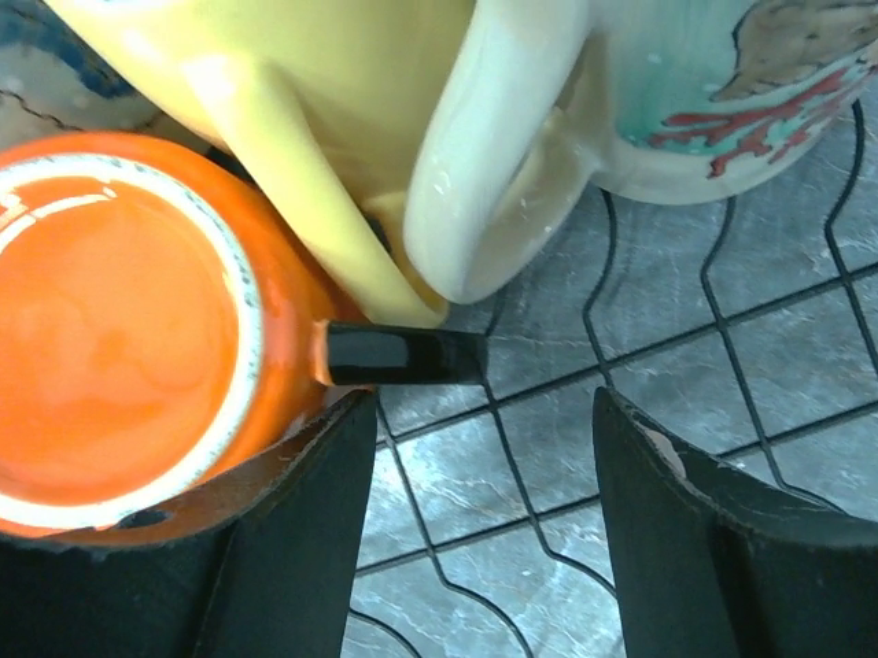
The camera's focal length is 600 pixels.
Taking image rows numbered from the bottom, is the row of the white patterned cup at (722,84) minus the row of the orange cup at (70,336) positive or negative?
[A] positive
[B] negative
[A] positive
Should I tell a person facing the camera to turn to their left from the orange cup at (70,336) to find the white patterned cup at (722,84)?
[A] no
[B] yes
[B] yes
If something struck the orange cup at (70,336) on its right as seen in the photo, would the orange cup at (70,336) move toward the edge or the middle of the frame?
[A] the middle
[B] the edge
[B] the edge
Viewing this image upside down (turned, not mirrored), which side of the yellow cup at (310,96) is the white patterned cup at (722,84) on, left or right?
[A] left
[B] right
[A] left
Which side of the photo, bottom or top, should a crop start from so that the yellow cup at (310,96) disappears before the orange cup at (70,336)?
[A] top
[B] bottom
[A] top
